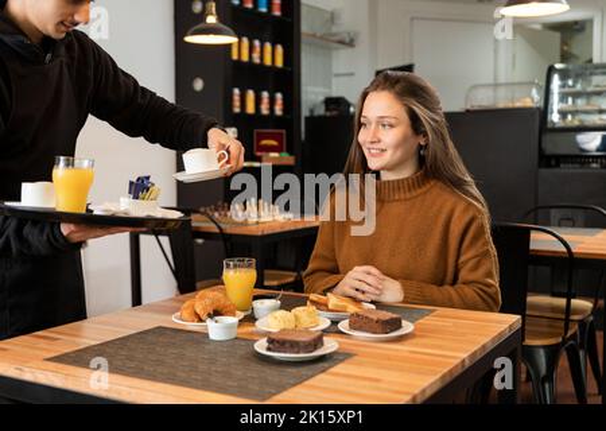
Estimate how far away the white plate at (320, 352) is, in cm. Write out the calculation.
Endpoints: (253, 349), (339, 347)
Real span: about 16.5 cm
Apparent span = sqrt((339 - 253)^2 + (349 - 347)^2) = 86 px
Focal length: about 680 px
Depth = focal length * real span / apparent span = 680 * 16.5 / 86 = 130.5 cm
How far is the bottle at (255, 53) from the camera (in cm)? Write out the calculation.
Endpoints: (256, 39), (256, 63)
Real span: about 22.3 cm
Apparent span = 63 - 39 = 24 px
Depth = focal length * real span / apparent span = 680 * 22.3 / 24 = 631.8 cm
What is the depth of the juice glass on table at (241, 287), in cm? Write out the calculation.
Endpoints: (240, 257), (240, 311)
Real span: about 14.0 cm
Apparent span = 311 - 257 = 54 px
Depth = focal length * real span / apparent span = 680 * 14.0 / 54 = 176.3 cm
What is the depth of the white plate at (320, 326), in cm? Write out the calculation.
Endpoints: (254, 325), (331, 324)
Real span: about 17.4 cm
Apparent span = sqrt((331 - 254)^2 + (325 - 324)^2) = 77 px
Depth = focal length * real span / apparent span = 680 * 17.4 / 77 = 153.7 cm
